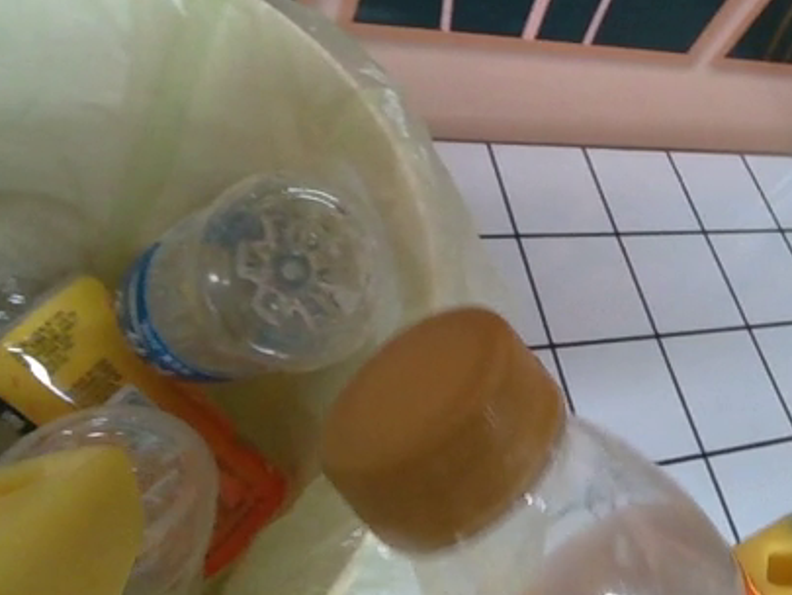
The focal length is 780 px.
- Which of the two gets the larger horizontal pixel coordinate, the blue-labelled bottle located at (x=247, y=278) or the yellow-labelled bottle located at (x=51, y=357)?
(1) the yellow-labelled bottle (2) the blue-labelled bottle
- 2
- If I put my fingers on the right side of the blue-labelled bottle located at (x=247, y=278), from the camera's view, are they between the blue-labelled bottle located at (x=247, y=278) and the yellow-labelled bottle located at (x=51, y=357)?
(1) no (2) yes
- 1
